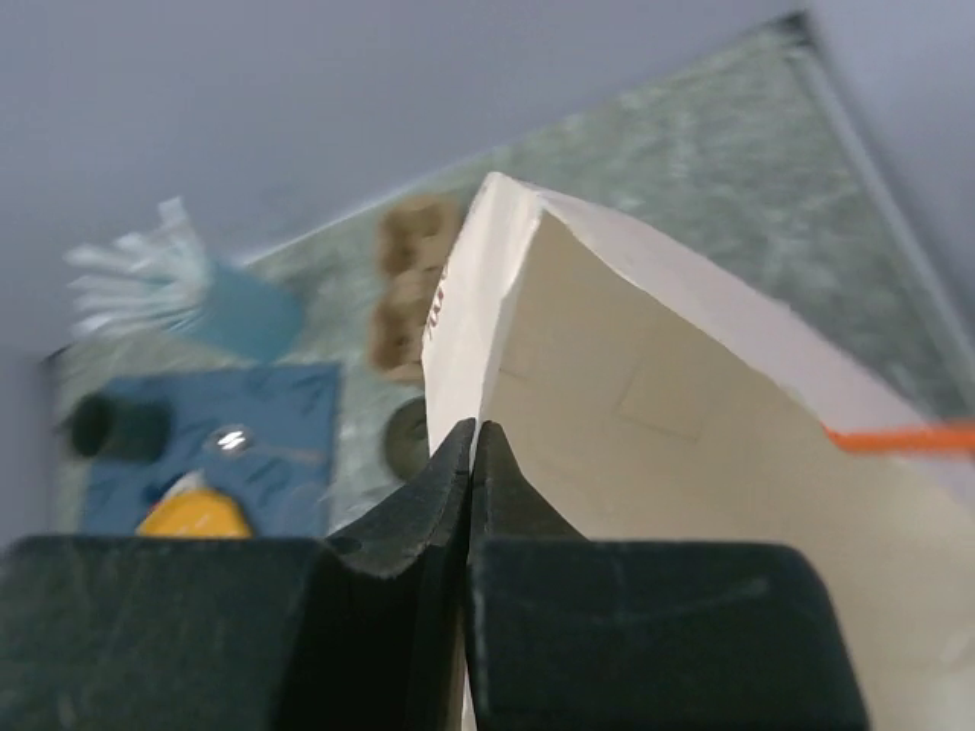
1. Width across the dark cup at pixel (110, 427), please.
7.8 centimetres
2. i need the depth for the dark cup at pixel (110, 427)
79.5 centimetres
